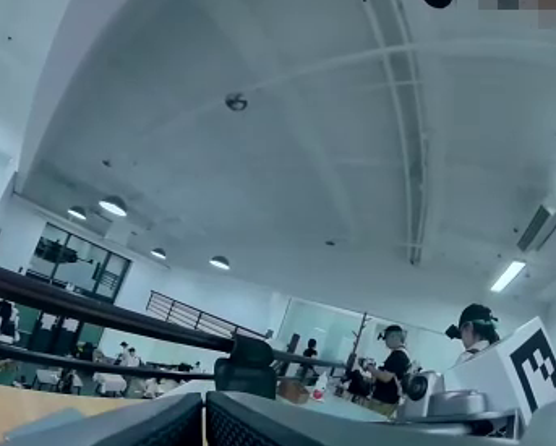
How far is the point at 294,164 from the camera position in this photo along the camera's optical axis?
3.557 metres

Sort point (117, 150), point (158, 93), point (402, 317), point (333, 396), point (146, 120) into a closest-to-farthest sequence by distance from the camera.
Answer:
point (333, 396) < point (158, 93) < point (146, 120) < point (117, 150) < point (402, 317)

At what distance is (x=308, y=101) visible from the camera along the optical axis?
262.0 centimetres

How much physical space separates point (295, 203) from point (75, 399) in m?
4.178

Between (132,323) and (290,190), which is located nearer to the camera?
(132,323)

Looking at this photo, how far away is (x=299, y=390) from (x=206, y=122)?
10.106 feet

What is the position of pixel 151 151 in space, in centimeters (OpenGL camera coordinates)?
(-195.3, 124.4, -363.2)

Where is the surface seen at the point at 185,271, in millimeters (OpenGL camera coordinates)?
(-2250, -1173, -5673)

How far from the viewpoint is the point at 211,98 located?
2.731 m

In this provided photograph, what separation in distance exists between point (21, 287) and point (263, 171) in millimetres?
3536

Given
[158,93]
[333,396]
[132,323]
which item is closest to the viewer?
[132,323]

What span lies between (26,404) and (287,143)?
3357mm

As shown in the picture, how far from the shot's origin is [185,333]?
94.1 cm

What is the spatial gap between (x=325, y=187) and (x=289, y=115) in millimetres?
1348

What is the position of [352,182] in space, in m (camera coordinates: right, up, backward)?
(1.057, 0.580, -3.661)

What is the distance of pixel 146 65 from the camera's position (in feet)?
7.649

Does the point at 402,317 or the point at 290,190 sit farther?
the point at 402,317

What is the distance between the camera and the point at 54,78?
1122 mm

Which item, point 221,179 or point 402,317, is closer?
point 221,179

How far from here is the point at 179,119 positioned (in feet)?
9.926

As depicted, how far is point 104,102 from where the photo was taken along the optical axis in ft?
9.004

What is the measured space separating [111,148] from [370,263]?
5.470 m

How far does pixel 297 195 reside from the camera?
4184 mm
